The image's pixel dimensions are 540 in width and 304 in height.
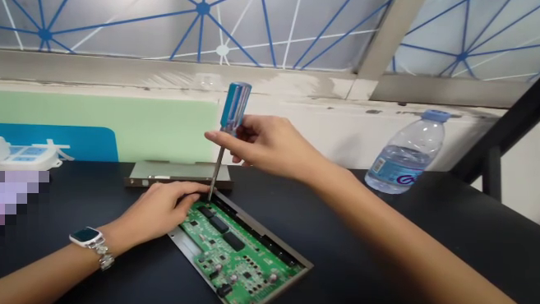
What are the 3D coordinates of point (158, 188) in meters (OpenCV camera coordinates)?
(-0.138, 0.061, 0.304)

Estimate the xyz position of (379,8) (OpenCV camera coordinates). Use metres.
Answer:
(0.179, -0.329, 0.489)

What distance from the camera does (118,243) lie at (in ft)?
0.811

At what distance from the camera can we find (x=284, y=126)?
27.9 cm

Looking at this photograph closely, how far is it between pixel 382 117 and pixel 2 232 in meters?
0.674

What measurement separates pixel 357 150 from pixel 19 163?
25.38 inches

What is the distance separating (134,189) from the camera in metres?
0.392

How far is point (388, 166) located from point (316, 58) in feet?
0.957

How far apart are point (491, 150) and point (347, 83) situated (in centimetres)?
34.0

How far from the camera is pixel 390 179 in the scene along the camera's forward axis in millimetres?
515

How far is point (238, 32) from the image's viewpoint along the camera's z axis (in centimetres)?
44.0

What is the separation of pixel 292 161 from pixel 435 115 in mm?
313

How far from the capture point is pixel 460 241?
0.631 meters

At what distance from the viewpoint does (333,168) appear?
270mm

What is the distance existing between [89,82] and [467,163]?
0.807 m

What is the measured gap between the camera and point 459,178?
2.234 feet

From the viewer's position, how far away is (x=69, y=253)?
0.696 ft

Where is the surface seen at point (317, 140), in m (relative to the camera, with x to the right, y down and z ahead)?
(0.088, -0.033, 0.559)
